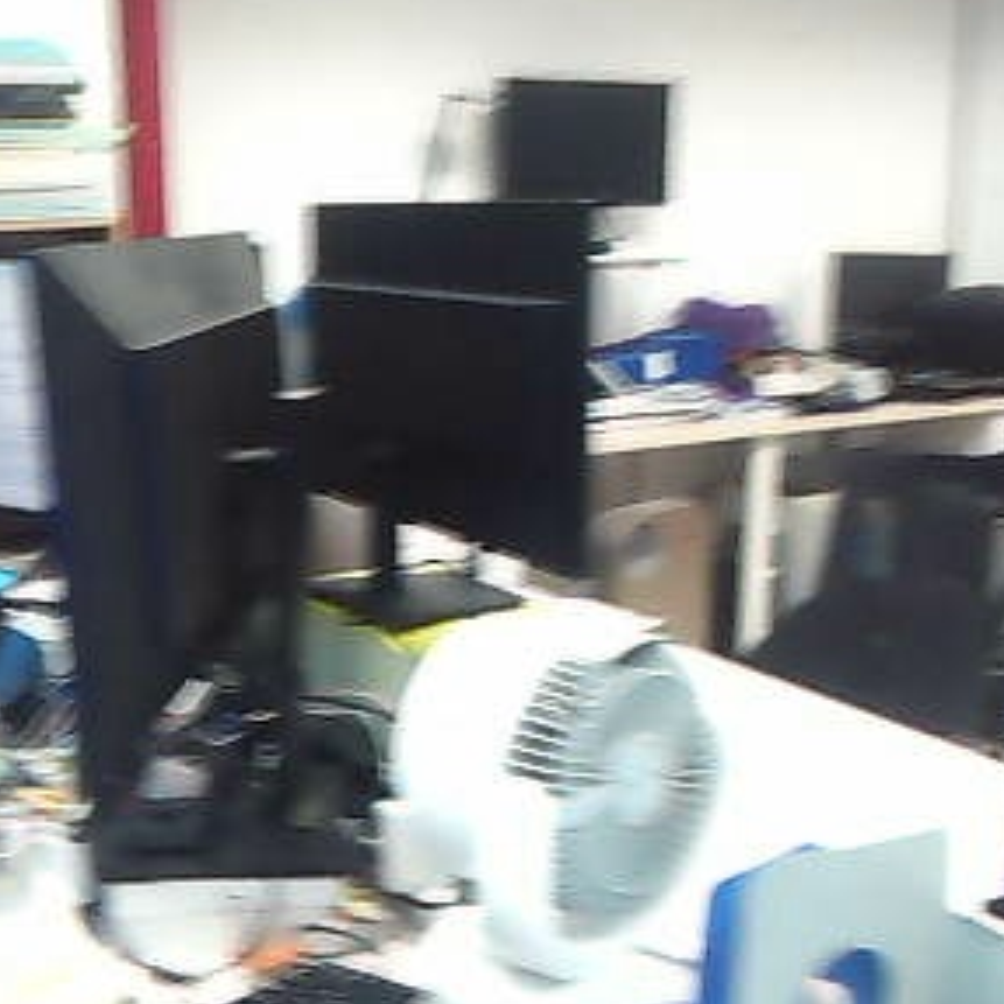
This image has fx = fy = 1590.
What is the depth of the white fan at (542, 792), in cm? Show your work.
Real size ≈ 25.6 cm
Endpoints: (484, 616), (600, 964)
Size in the image = sqrt((600 - 484)^2 + (964 - 616)^2) = 367 px
Depth = focal length * real size / size in the image = 1590 * 25.6 / 367 = 110.9 cm
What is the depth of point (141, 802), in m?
1.339
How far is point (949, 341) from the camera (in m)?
2.314
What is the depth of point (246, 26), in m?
3.747
